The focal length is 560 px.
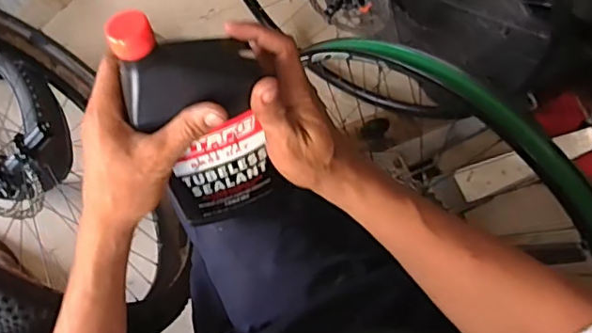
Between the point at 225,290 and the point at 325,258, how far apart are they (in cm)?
11.7

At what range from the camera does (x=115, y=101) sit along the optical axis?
0.397 metres

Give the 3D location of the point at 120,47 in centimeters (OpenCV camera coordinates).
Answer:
(-11.6, -7.8, 34.8)

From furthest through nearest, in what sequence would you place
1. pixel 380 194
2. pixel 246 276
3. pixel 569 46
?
pixel 569 46 → pixel 246 276 → pixel 380 194

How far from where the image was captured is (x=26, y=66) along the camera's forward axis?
984mm

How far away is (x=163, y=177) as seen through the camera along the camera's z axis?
40.1 centimetres

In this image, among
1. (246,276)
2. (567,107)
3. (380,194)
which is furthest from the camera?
(567,107)

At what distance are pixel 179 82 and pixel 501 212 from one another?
0.871 metres

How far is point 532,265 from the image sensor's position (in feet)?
1.558

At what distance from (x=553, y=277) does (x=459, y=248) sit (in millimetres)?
68

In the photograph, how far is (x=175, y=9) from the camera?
115.8 cm

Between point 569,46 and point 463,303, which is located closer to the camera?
point 463,303

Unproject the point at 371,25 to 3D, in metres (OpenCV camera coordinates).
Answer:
(0.116, -0.229, 0.924)

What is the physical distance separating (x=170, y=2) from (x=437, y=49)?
55.2 centimetres

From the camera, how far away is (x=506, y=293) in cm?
46.1

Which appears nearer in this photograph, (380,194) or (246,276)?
(380,194)

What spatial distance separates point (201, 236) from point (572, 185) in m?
0.367

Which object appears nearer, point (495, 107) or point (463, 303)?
point (463, 303)

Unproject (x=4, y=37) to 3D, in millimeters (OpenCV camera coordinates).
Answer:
(-550, -242, 959)

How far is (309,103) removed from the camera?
0.438 meters

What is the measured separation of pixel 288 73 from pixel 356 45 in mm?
280

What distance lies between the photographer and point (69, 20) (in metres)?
1.122

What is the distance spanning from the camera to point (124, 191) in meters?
0.390
